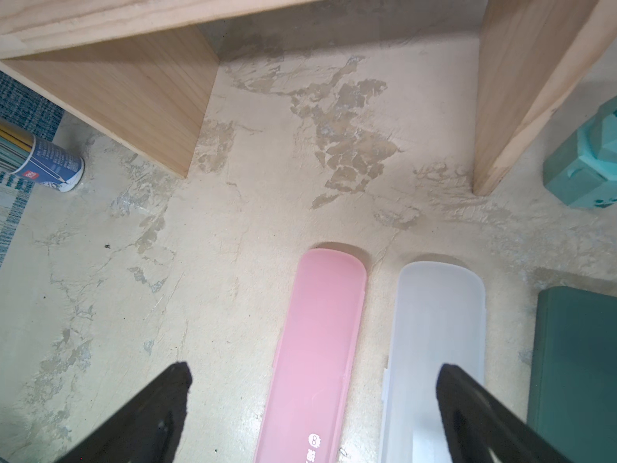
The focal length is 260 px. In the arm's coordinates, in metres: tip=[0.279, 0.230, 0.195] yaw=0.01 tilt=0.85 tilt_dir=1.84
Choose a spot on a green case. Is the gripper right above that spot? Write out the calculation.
Green case: at (601, 374)
Going straight down, the gripper lands at: (366, 352)
Error right in the picture: about 0.174 m
Error up in the picture: about -0.010 m
Picture right, in the arm's axes = (cos(yaw), sin(yaw)) = (cos(0.01), sin(0.01)) = (1.000, 0.010)
Picture up, in the arm's axes = (-sin(yaw), cos(yaw)) = (-0.010, 1.000)
Move = error right * picture right + error up * picture up = 0.174 * (1.000, 0.010) + (-0.010) * (-0.010, 1.000) = (0.174, -0.008) m
New position = tip + move = (0.279, 0.230) + (0.174, -0.008) = (0.453, 0.222) m
Length of the move = sqrt(0.174^2 + (-0.008)^2) = 0.174 m
Lined up (within 0.02 m)? 0.174 >= 0.02, so no
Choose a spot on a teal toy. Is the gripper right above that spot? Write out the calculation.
Teal toy: at (601, 163)
Going straight down, the gripper lands at: (366, 352)
Error right in the picture: about 0.186 m
Error up in the picture: about 0.127 m
Picture right, in the arm's axes = (cos(yaw), sin(yaw)) = (cos(0.01), sin(0.01)) = (1.000, 0.010)
Picture up, in the arm's axes = (-sin(yaw), cos(yaw)) = (-0.010, 1.000)
Move = error right * picture right + error up * picture up = 0.186 * (1.000, 0.010) + 0.127 * (-0.010, 1.000) = (0.185, 0.129) m
New position = tip + move = (0.279, 0.230) + (0.185, 0.129) = (0.464, 0.359) m
Length of the move = sqrt(0.185^2 + 0.129^2) = 0.226 m
Lined up (within 0.02 m)? 0.226 >= 0.02, so no
